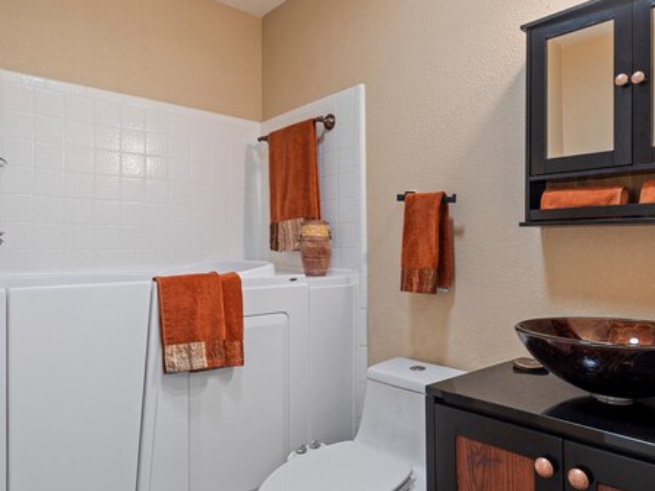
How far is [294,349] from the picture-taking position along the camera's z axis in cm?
206

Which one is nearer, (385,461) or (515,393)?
(515,393)

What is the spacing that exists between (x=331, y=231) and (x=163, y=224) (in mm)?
896

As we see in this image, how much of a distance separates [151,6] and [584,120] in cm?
220

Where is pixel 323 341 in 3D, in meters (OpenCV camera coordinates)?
(-0.01, 0.42, 2.16)

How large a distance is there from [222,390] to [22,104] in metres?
1.53

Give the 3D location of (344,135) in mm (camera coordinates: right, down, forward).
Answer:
(82, -525, 2332)

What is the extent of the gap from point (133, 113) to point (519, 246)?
6.38 ft

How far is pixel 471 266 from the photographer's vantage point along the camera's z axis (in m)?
1.78

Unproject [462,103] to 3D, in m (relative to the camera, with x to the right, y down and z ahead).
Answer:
(0.51, -0.53, 1.82)

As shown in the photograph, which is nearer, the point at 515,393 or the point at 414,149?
the point at 515,393

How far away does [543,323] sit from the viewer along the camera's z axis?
137 cm

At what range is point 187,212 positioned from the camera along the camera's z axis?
267 centimetres

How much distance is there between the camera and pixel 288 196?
249 centimetres

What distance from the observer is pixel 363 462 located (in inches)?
63.8

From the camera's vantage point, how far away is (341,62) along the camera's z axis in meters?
2.38

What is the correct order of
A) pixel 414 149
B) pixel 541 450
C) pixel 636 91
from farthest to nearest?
pixel 414 149 → pixel 636 91 → pixel 541 450

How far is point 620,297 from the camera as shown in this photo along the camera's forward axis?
1375 mm

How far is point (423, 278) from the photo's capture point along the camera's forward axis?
1.81m

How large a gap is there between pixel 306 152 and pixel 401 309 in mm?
917

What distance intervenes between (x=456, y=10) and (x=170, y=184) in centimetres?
163

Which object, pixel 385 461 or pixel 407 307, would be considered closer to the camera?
pixel 385 461

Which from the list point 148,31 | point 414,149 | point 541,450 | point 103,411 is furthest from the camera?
point 148,31
